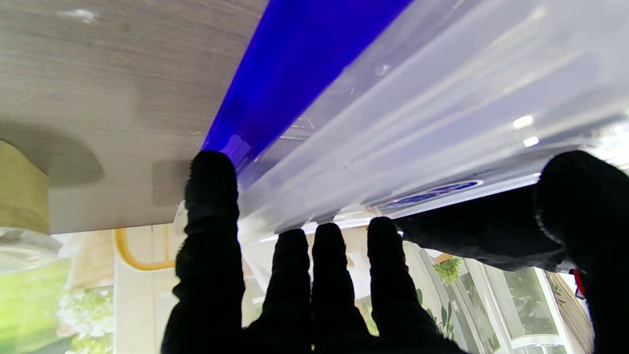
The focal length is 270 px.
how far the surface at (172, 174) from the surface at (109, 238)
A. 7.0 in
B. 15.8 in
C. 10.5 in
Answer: C.
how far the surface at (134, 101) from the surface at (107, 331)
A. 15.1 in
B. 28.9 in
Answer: A.
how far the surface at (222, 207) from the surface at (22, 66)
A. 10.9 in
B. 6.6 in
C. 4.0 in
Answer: C.
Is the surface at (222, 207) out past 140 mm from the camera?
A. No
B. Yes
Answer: A.
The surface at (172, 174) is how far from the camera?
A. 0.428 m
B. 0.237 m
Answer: B.
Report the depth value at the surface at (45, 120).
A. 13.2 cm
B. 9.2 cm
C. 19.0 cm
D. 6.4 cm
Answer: A.
